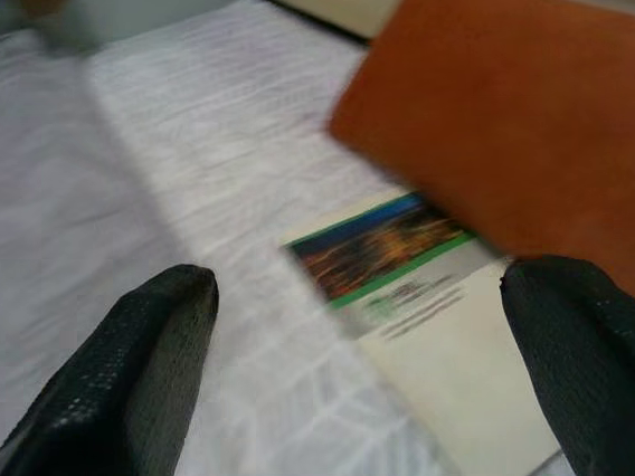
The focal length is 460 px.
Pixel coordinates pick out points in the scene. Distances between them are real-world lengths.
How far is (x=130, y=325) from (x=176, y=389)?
15mm

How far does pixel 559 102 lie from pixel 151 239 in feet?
1.308

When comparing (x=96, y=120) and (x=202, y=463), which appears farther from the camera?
(x=96, y=120)

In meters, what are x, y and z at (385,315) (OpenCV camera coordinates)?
(0.059, 0.067, 0.389)

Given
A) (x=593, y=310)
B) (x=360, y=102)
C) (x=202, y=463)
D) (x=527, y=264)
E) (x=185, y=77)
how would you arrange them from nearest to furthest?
1. (x=593, y=310)
2. (x=527, y=264)
3. (x=202, y=463)
4. (x=360, y=102)
5. (x=185, y=77)

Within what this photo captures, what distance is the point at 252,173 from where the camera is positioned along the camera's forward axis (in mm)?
551

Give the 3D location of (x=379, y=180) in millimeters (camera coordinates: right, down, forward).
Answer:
(72, -66, 520)

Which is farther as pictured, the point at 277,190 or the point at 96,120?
the point at 96,120

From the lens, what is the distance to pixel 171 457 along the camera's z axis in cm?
7.6

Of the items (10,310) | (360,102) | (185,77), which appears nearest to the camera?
(10,310)

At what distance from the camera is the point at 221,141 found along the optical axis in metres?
0.605

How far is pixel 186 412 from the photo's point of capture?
0.085 meters

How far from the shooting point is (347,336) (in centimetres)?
37.7

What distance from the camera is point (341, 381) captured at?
350 millimetres

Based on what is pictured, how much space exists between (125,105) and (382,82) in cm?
42.0

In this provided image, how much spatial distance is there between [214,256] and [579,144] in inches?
13.54

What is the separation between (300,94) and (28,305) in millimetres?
450

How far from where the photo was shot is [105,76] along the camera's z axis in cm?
78.2

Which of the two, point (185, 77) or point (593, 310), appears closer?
point (593, 310)

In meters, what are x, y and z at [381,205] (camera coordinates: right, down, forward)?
(0.070, -0.036, 0.487)

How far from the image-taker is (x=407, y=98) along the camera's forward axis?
0.475 meters

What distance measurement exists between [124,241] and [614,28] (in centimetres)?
49.0

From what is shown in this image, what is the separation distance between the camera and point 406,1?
517 millimetres
